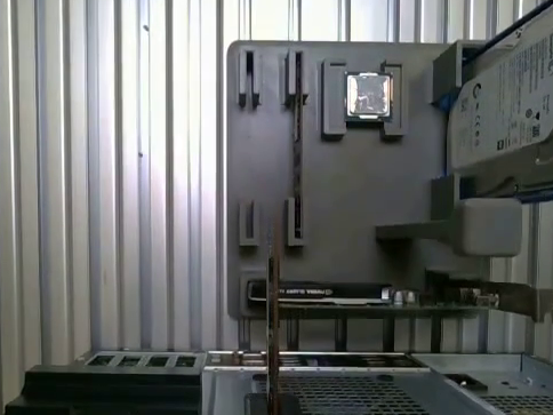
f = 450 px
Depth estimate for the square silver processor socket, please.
33.8 cm
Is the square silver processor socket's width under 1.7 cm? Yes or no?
no
